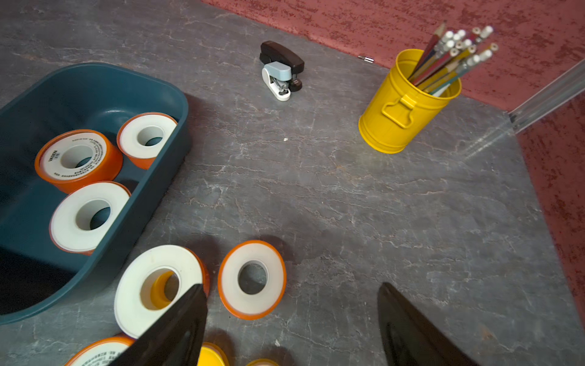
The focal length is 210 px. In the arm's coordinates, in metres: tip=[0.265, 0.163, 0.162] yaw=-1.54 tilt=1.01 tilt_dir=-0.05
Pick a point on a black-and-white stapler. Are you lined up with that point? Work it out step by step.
Black-and-white stapler: at (280, 71)
Where the gripper would land, going straight down: (273, 304)
Offset right in the image ≈ -0.004 m
Offset up in the image ≈ 0.303 m
Image right, in the arm's axes = (cos(yaw), sin(yaw)) = (cos(-1.54), sin(-1.54)) = (0.031, -1.000)
Image up, in the arm's axes = (-sin(yaw), cos(yaw)) = (1.000, 0.031)
Move = offset right × image right + offset up × image up = -0.004 × (0.031, -1.000) + 0.303 × (1.000, 0.031) = (0.303, 0.013) m
New position = tip + move = (0.265, 0.163) + (0.303, 0.013) = (0.568, 0.176) m
Distance to move = √(0.303² + 0.013²) = 0.303 m
Lined up (within 0.02 m)? 0.303 ≥ 0.02, so no
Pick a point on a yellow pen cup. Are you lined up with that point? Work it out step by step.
Yellow pen cup: at (402, 107)
Where the gripper would land, going straight down: (273, 304)
Offset right in the image ≈ 0.162 m
Offset up in the image ≈ 0.215 m
Image right, in the arm's axes = (cos(yaw), sin(yaw)) = (cos(-1.54), sin(-1.54)) = (0.031, -1.000)
Image up, in the arm's axes = (-sin(yaw), cos(yaw)) = (1.000, 0.031)
Move = offset right × image right + offset up × image up = 0.162 × (0.031, -1.000) + 0.215 × (1.000, 0.031) = (0.220, -0.155) m
New position = tip + move = (0.265, 0.163) + (0.220, -0.155) = (0.485, 0.008) m
Distance to move = √(0.220² + (-0.155)²) = 0.269 m
Lined up (within 0.02 m)? 0.269 ≥ 0.02, so no
